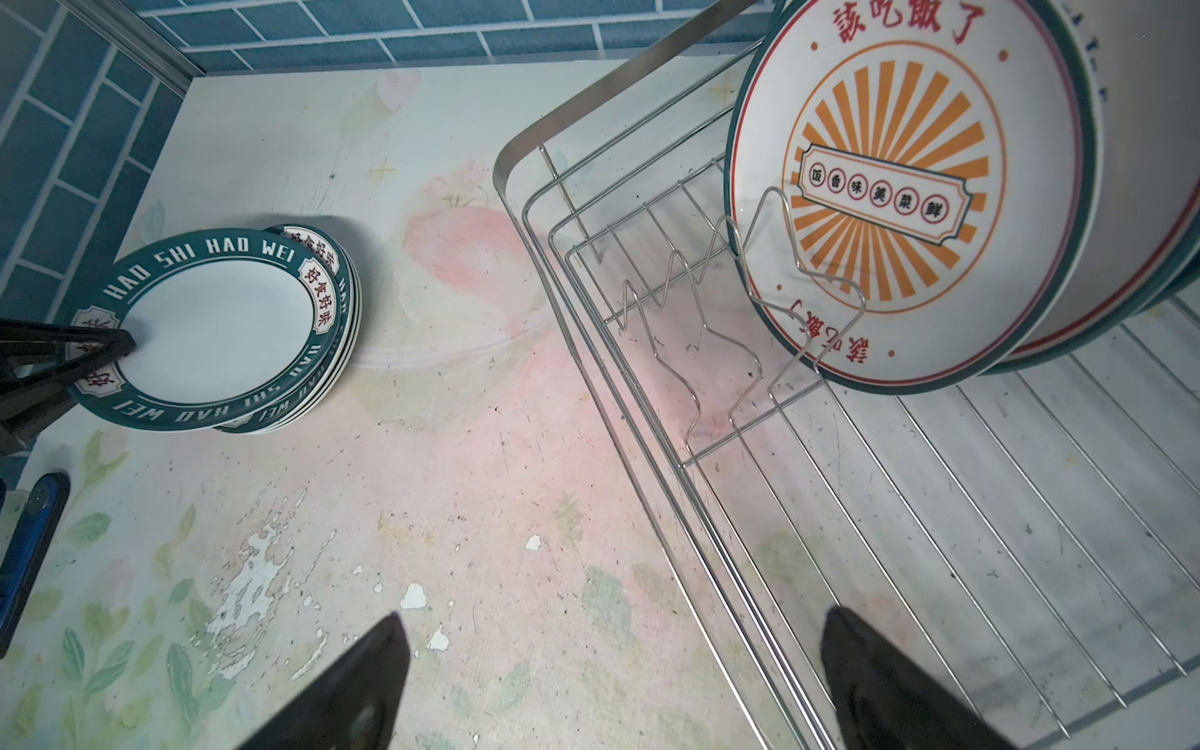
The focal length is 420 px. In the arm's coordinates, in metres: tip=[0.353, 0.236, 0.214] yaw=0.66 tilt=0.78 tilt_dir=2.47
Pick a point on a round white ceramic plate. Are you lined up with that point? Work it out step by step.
Round white ceramic plate: at (919, 126)
Spot straight below the gripper: (675, 559)
Error right in the picture ≈ 0.119 m
Error up in the picture ≈ 0.170 m
Picture right, in the arm's axes = (cos(yaw), sin(yaw)) = (cos(0.66), sin(0.66)) = (0.790, 0.613)
Picture up, in the arm's axes = (-sin(yaw), cos(yaw)) = (-0.613, 0.790)
Move = error right · picture right + error up · picture up = 0.119 · (0.790, 0.613) + 0.170 · (-0.613, 0.790) = (-0.010, 0.207) m
Goal = tip + move = (0.353, 0.236) + (-0.010, 0.207) = (0.343, 0.443) m
Distance to move = √((-0.010)² + 0.207²) = 0.207 m
Lined up (within 0.02 m)? 0.207 ≥ 0.02, so no
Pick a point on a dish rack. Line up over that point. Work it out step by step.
Dish rack: at (989, 511)
Spot straight below the gripper: (675, 559)
Error right in the picture ≈ 0.188 m
Error up in the picture ≈ 0.027 m
Picture right, in the arm's axes = (cos(yaw), sin(yaw)) = (cos(0.66), sin(0.66)) = (0.790, 0.613)
Picture up, in the arm's axes = (-sin(yaw), cos(yaw)) = (-0.613, 0.790)
Move = error right · picture right + error up · picture up = 0.188 · (0.790, 0.613) + 0.027 · (-0.613, 0.790) = (0.132, 0.137) m
Goal = tip + move = (0.353, 0.236) + (0.132, 0.137) = (0.485, 0.373) m
Distance to move = √(0.132² + 0.137²) = 0.190 m
Lined up to begin with (within 0.02 m)? 0.190 ≥ 0.02, so no
